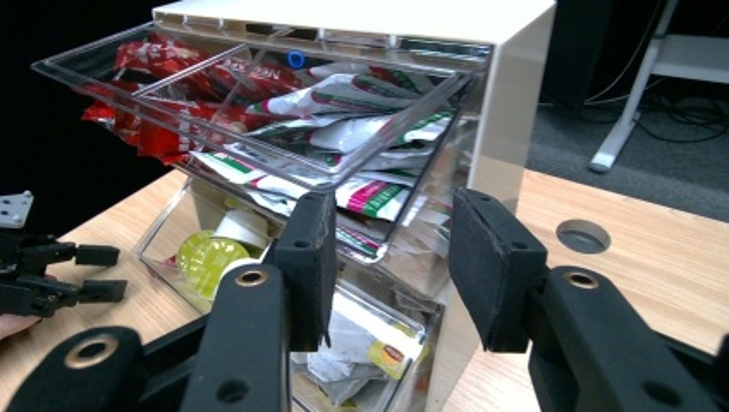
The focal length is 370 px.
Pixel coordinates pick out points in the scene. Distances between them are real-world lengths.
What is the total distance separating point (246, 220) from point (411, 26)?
0.22 metres

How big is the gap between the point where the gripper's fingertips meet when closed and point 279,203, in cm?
6.7

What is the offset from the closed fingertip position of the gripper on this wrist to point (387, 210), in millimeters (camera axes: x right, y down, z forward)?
(1, -7, 38)

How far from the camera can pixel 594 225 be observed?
39.1 centimetres

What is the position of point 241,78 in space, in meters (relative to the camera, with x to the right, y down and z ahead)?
(-0.069, -0.074, 0.213)

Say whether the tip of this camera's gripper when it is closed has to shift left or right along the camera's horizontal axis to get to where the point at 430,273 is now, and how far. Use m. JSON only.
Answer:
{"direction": "right", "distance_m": 0.024}

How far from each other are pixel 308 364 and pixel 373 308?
2.24 inches

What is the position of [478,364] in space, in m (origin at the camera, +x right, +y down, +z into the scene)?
(0.093, 0.126, 0.297)

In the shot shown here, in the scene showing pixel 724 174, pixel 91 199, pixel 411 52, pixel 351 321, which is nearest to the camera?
pixel 411 52

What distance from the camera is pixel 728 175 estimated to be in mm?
1289

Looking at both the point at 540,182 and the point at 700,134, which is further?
the point at 700,134

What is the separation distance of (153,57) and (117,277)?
0.29 meters

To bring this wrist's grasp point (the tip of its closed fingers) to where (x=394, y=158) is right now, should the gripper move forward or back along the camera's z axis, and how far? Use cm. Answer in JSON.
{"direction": "forward", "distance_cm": 5.4}

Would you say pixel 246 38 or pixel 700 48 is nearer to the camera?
pixel 246 38

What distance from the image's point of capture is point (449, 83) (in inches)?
5.34

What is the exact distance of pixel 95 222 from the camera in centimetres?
51.0

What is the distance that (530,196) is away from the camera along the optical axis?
1.425 ft

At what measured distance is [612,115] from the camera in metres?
1.65

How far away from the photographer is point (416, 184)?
0.438ft

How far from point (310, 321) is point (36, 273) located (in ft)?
1.43

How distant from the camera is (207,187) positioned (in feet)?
1.14

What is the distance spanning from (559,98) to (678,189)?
1.789ft

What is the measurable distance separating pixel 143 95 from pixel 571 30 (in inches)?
62.51

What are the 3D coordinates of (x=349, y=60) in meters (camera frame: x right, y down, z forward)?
(-0.006, -0.071, 0.180)

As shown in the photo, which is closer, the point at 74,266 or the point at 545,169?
the point at 74,266

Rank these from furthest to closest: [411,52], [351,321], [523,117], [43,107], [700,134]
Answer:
[700,134]
[43,107]
[351,321]
[523,117]
[411,52]

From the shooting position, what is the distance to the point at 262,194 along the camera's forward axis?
164 millimetres
